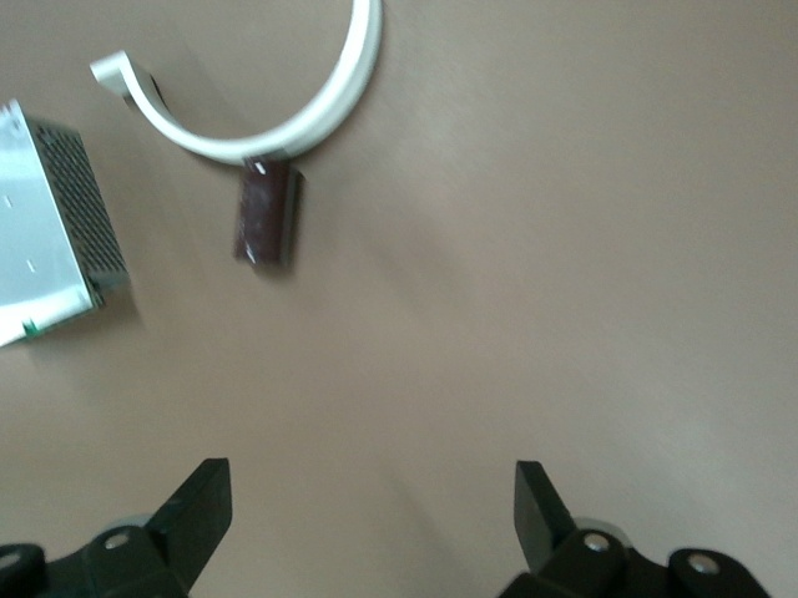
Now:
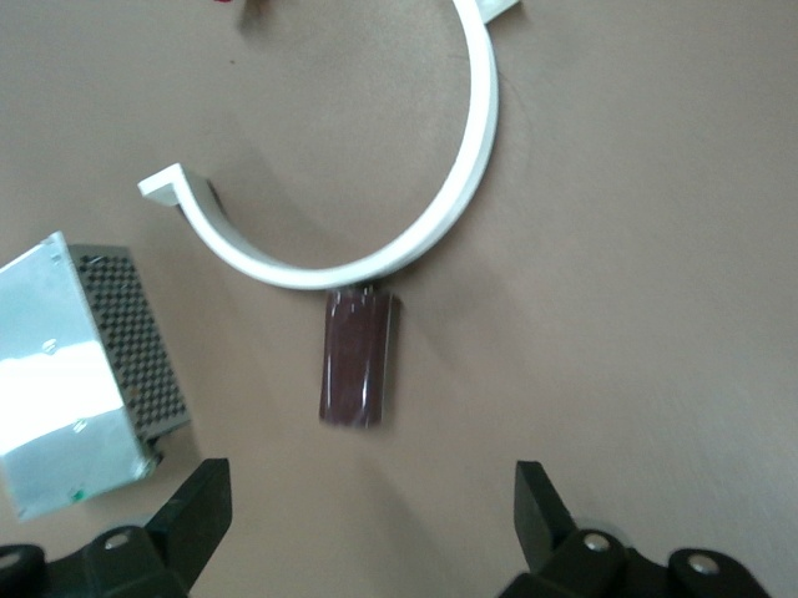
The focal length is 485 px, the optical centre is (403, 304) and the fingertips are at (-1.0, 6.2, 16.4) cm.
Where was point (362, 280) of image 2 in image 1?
[272, 151]
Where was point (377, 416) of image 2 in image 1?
[278, 258]
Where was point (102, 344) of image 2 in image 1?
[55, 199]
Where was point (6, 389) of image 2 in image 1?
out of view
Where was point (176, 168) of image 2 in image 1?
[122, 55]
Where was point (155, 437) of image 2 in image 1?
[99, 285]
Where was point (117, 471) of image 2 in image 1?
[66, 307]
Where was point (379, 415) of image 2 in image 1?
[281, 258]
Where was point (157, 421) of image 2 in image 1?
[101, 272]
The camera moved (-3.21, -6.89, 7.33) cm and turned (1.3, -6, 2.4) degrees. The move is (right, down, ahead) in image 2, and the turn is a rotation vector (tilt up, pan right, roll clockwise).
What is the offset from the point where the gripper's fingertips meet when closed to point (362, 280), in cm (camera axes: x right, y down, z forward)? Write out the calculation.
In image 1: (272, 151)
Lens distortion: small
With the camera's turn undone = (272, 151) rotated by (-1.3, 6, -2.4) degrees = (320, 171)
Disparity in y = 171 - 280 = -109 px
Pixels from centre = 171 - 304 = -133 px
Depth = (focal length × move down - pixels from centre × move ahead) / disparity = (485 × (-6.89) - (-133) × 7.33) / (-109) = (-3341.65 - (-974.89)) / (-109) = -2366.76 / (-109) = 21.7 cm
Right of the camera = (x - centre x) × depth / focal length = (362 - 403) × 21.7 / 485 = -1.8 cm
Down from the camera = (y - centre y) × depth / focal length = (280 - 304) × 21.7 / 485 = -1.1 cm
Offset = (right, down, depth) - fingertips = (-1.8, -1.1, 21.7) - (-1.0, 6.2, 16.4) = (-0.8, -7.3, 5.3) cm
If I closed now, would that point be between the fingertips? no
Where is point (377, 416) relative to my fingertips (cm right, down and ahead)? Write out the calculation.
In image 1: (278, 258)
Lens distortion: small
With the camera's turn undone = (278, 258) rotated by (-1.3, 6, -2.4) degrees = (330, 274)
Disparity in y = 274 - 416 = -142 px
Pixels from centre = 274 - 304 = -30 px
Depth = (focal length × move down - pixels from centre × move ahead) / disparity = (485 × (-6.89) - (-30) × 7.33) / (-142) = (-3341.65 - (-219.9)) / (-142) = -3121.75 / (-142) = 22.0 cm
Right of the camera = (x - centre x) × depth / focal length = (377 - 403) × 22.0 / 485 = -1.2 cm
Down from the camera = (y - centre y) × depth / focal length = (416 - 304) × 22.0 / 485 = 5.1 cm
Offset = (right, down, depth) - fingertips = (-1.2, 5.1, 22.0) - (-1.0, 6.2, 16.4) = (-0.2, -1.1, 5.6) cm
If I closed now, would that point be between the fingertips? no
